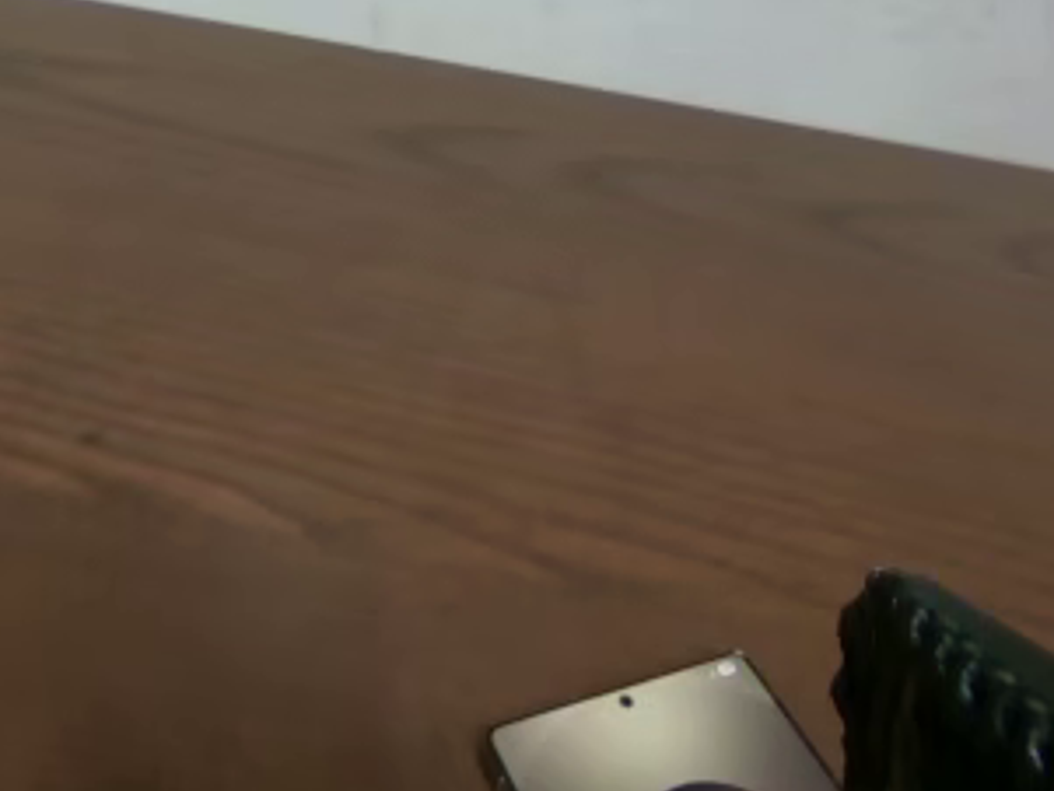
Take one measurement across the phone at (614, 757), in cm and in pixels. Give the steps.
Physical size: about 8.0 cm
Edge pixels: (484, 757), (817, 757)
Size in pixels = 817 - 484 = 333 px
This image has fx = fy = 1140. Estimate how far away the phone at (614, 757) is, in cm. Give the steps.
Distance from the camera = focal length * physical size / size in pixels = 1140 * 8.0 / 333 = 27.4 cm
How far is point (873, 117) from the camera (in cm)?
60.9
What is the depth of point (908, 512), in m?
0.36
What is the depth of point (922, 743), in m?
0.09
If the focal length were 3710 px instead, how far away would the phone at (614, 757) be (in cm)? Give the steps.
Distance from the camera = focal length * physical size / size in pixels = 3710 * 8.0 / 333 = 89.1 cm
